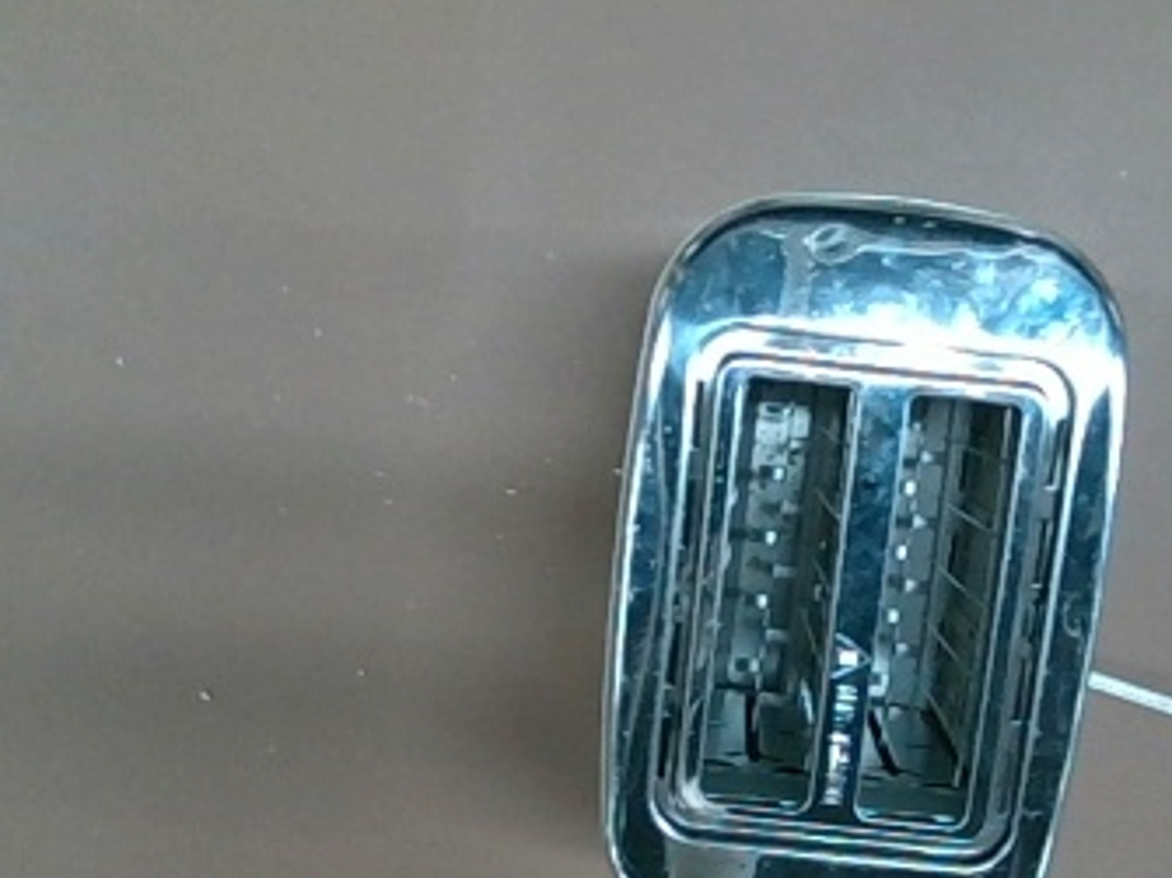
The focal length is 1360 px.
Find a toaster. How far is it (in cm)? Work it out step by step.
Pixel: (876, 617)
Edges: (618, 556), (1096, 625)
Size in the image = √((1096 − 618)² + (625 − 556)²) = 483 px
Real size ≈ 15.4 cm
Depth = focal length × real size ÷ size in the image = 1360 × 15.4 ÷ 483 = 43.4 cm
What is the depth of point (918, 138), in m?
0.574
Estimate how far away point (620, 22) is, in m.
0.569
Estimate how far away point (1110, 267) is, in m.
0.582
